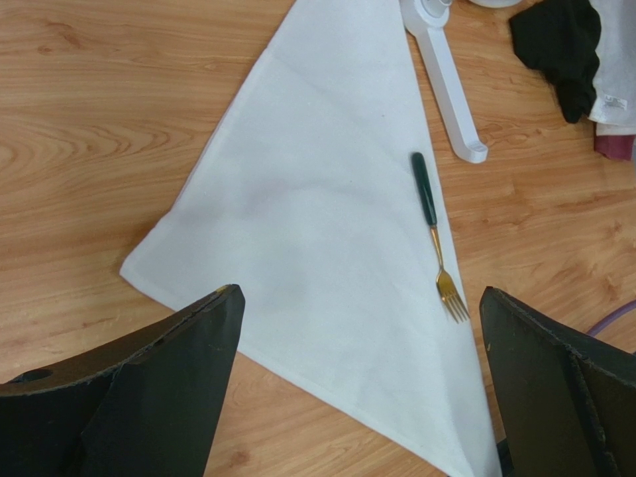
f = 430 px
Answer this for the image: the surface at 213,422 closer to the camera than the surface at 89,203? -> Yes.
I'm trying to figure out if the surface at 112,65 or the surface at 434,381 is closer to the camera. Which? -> The surface at 112,65.
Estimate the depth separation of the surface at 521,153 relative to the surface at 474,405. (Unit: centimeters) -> 9.4 centimetres.
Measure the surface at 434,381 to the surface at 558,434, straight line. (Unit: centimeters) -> 39.2 centimetres.
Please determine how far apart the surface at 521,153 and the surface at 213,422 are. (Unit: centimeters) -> 56.0 centimetres.
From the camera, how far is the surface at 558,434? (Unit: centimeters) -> 8.5 centimetres.
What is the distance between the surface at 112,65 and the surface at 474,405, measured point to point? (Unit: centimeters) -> 47.9 centimetres.
